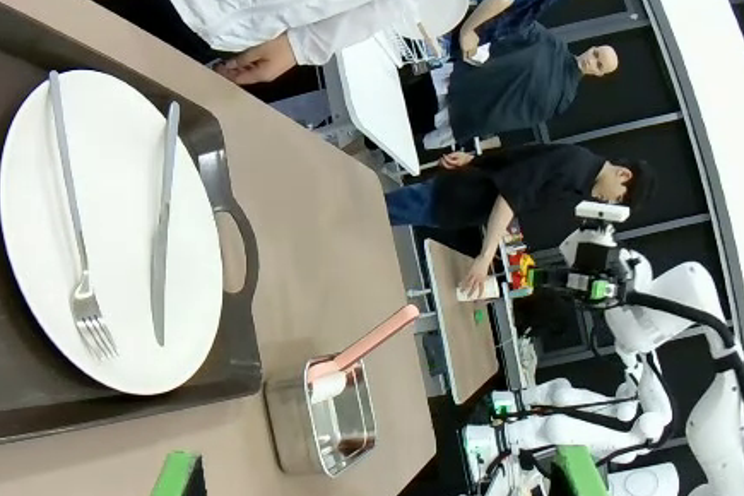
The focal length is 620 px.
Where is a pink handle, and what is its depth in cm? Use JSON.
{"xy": [409, 312], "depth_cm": 66.3}
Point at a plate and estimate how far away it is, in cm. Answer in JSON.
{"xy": [112, 124], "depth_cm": 45.8}
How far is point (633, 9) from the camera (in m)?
3.30
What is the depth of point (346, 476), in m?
0.79
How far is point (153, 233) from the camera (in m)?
0.49
